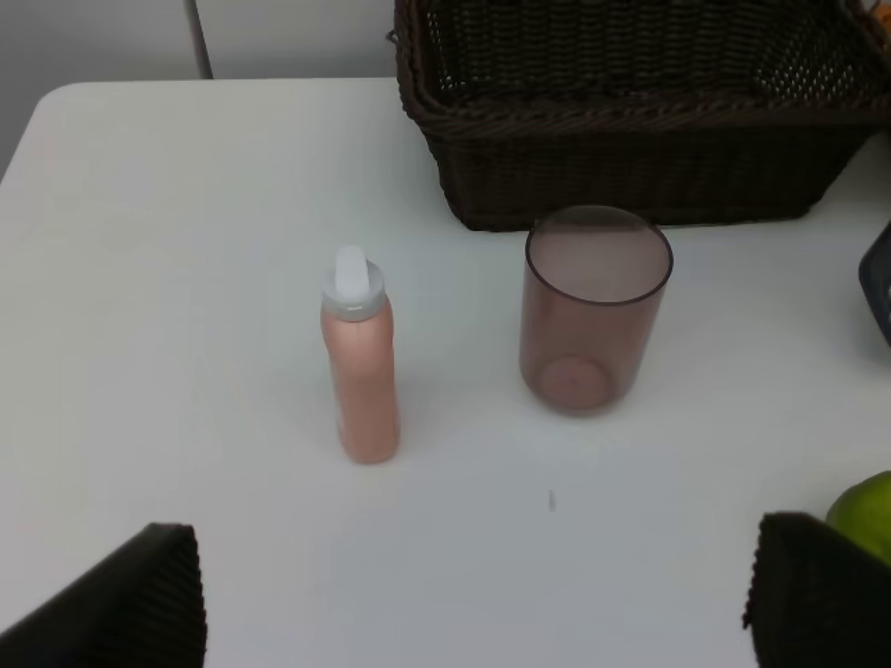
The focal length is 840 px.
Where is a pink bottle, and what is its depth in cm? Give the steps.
Position in the image: (357, 313)
Opposite edges: (330, 356), (393, 352)
Size in pixels = √((393 - 330)² + (356 - 352)²) = 63 px
True size ≈ 2.9 cm
Distance from the camera = focal length · true size / size in pixels = 840 · 2.9 / 63 = 38.7 cm
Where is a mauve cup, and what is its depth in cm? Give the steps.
Position in the image: (599, 263)
Opposite edges: (548, 402), (615, 209)
Size in pixels = √((615 - 548)² + (402 - 209)²) = 204 px
True size ≈ 10.7 cm
Distance from the camera = focal length · true size / size in pixels = 840 · 10.7 / 204 = 44.1 cm
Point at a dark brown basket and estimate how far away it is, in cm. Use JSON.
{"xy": [678, 112], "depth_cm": 46.5}
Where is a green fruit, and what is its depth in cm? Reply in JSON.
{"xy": [858, 515], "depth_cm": 36.6}
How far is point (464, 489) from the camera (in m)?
0.431
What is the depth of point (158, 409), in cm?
46.3
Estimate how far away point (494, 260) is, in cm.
53.9
